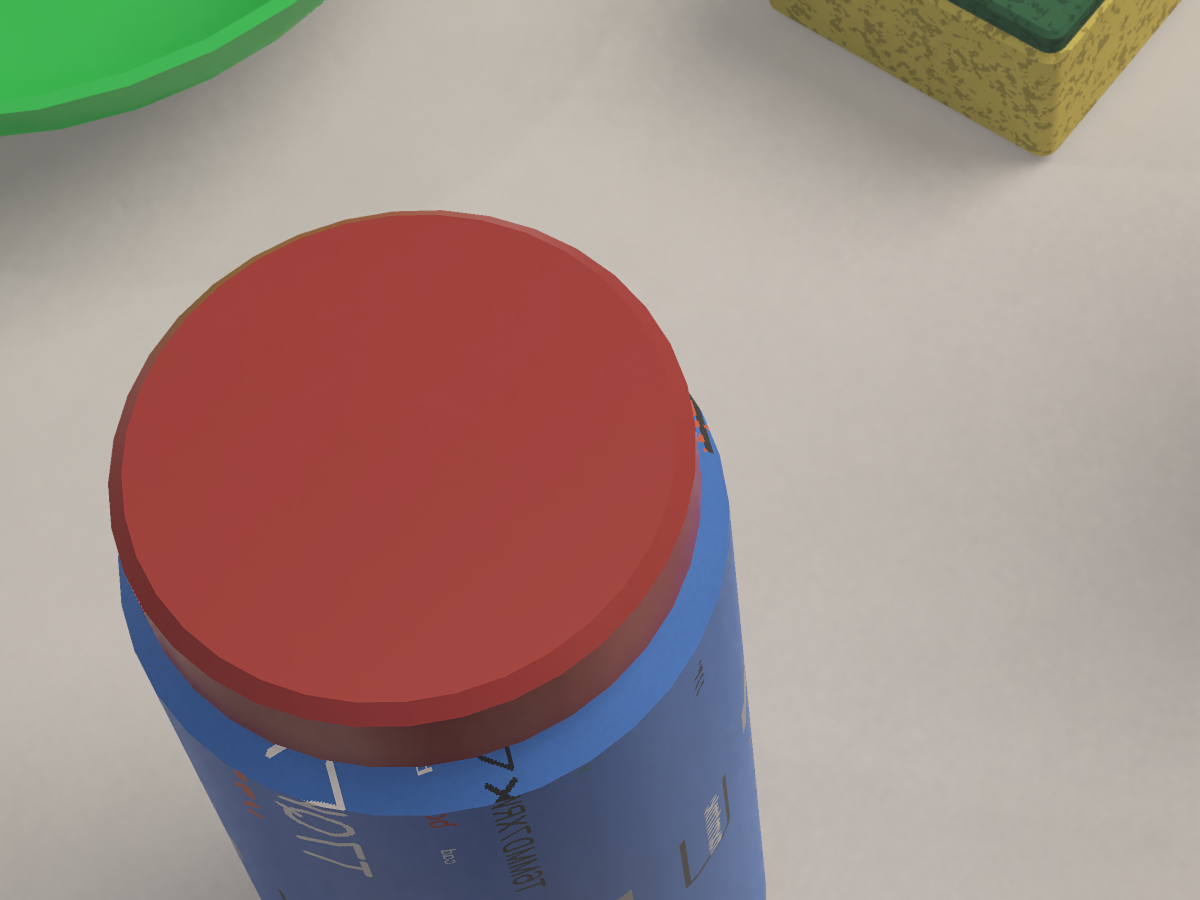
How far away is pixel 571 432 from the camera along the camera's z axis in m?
0.335

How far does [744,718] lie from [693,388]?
0.435 ft

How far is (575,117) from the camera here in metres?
0.544

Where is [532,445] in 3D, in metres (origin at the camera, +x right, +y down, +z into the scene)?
(-0.008, -0.001, 0.334)

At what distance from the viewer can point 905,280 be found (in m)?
0.521

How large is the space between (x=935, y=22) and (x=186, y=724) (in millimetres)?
231

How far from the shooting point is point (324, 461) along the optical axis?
1.101 feet

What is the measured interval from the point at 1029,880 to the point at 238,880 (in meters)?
0.126

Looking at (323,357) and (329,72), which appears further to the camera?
(329,72)

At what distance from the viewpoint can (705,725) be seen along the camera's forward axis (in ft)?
1.183

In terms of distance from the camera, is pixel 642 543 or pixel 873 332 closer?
pixel 642 543

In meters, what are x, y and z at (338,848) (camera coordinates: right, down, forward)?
(-0.031, 0.047, 0.347)

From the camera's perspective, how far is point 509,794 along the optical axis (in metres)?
0.335

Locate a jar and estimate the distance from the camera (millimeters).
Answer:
(440, 574), 327 millimeters

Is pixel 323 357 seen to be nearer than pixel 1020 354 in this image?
Yes

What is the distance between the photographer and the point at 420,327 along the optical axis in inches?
13.52

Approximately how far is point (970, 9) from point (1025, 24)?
11mm

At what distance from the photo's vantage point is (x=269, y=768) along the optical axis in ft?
1.107
